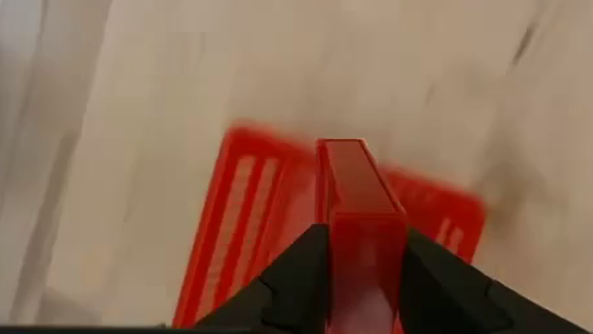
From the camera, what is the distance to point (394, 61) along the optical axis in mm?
225

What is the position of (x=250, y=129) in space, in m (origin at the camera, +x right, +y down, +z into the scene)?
(-0.020, -0.016, 0.188)

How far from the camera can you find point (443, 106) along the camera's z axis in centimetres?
21.9

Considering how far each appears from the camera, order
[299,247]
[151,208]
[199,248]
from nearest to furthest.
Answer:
[299,247] → [199,248] → [151,208]

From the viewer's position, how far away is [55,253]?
28.7 centimetres

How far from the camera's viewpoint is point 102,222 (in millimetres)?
276

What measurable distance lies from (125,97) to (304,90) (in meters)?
0.11

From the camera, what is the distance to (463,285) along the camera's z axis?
0.234ft

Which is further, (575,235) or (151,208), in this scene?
(151,208)

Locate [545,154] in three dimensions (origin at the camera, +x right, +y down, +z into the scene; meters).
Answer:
(0.124, -0.006, 0.206)

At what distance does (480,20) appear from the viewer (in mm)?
213

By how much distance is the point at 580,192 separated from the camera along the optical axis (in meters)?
0.20

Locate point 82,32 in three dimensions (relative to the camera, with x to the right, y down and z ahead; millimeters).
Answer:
(-134, -85, 277)

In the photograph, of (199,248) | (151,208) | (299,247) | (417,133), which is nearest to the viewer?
(299,247)

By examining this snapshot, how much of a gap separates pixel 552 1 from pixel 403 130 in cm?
9.5

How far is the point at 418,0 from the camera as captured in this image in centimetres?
22.1

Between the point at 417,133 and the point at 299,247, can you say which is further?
the point at 417,133

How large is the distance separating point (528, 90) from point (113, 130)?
239 millimetres

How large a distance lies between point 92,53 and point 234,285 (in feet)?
0.56

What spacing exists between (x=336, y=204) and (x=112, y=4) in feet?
0.80

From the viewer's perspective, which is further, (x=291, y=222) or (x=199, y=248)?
(x=291, y=222)

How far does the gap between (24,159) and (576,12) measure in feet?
1.10

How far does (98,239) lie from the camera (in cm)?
27.8
